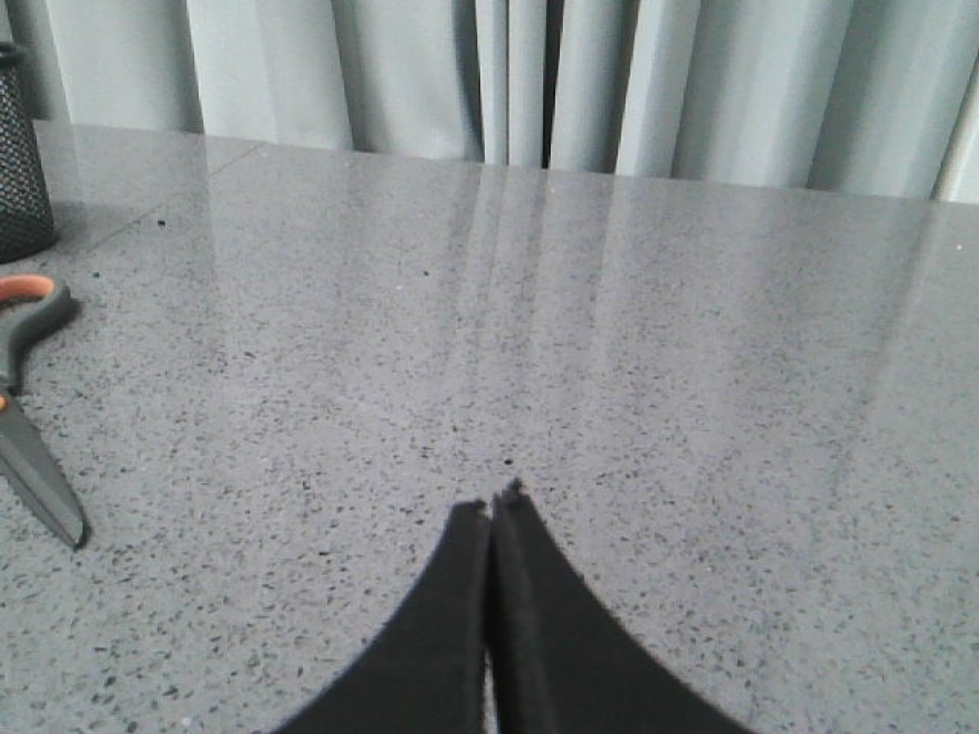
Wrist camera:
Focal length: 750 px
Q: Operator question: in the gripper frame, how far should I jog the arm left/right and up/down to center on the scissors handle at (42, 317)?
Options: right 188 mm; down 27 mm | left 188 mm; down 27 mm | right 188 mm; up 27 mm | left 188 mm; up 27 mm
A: left 188 mm; down 27 mm
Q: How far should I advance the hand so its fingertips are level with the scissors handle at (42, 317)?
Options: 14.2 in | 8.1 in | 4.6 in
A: 8.1 in
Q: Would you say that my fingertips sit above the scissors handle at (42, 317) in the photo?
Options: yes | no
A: no
